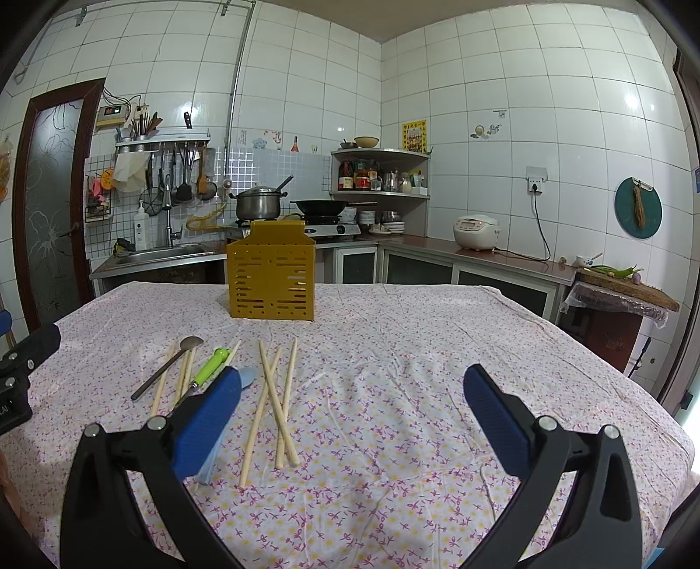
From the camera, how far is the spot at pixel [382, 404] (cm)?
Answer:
About 26.1 cm.
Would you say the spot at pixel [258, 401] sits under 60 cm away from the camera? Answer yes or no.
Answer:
Yes.
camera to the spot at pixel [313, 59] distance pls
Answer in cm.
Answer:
About 154.3 cm.
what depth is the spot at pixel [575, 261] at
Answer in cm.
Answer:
About 116.7 cm.
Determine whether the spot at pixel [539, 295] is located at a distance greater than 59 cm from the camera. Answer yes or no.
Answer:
Yes.
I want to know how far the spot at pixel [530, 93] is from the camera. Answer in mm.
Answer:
About 1102 mm.
